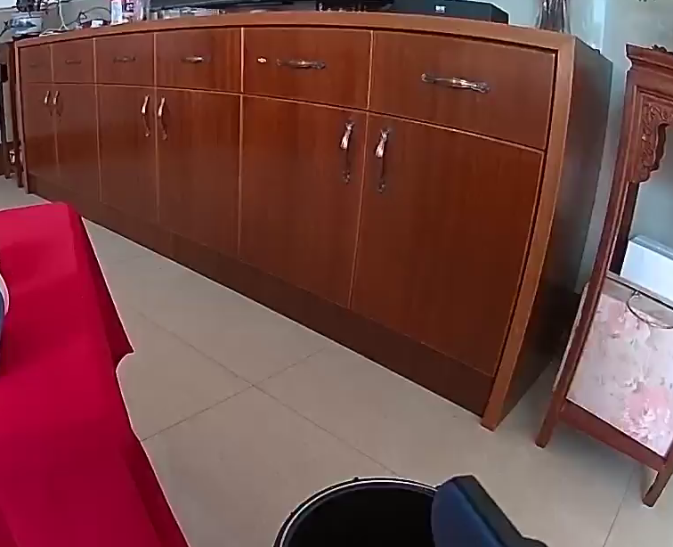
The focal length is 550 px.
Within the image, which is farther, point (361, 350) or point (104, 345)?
point (361, 350)

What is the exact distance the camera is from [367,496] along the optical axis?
576mm

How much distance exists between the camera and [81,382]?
0.332 metres

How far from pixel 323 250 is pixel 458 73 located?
0.525 m

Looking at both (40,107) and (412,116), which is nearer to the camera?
(412,116)

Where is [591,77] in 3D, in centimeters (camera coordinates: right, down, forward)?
(52.3, -38.4, 95.5)

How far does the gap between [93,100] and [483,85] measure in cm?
140.6

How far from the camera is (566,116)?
2.804 ft

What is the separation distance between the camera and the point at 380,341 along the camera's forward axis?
49.07 inches

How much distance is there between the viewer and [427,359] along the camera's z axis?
3.844ft

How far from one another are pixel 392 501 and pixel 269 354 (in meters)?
0.707

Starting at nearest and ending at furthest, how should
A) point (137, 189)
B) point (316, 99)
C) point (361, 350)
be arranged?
point (316, 99), point (361, 350), point (137, 189)

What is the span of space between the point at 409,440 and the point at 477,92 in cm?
66.3

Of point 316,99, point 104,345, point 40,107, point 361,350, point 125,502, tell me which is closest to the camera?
point 125,502

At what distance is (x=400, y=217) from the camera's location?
1126 millimetres

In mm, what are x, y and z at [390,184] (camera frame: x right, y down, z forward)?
(115, -181, 1119)

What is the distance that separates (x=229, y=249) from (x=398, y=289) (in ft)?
1.771

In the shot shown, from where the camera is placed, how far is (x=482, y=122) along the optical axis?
959 mm

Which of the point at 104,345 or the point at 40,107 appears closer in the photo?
the point at 104,345

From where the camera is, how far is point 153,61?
1.487 m

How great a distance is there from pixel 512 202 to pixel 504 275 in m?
0.138

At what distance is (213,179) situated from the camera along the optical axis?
145.4cm

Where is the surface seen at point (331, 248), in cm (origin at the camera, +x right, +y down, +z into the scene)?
(-1.1, -5.8, 126.2)
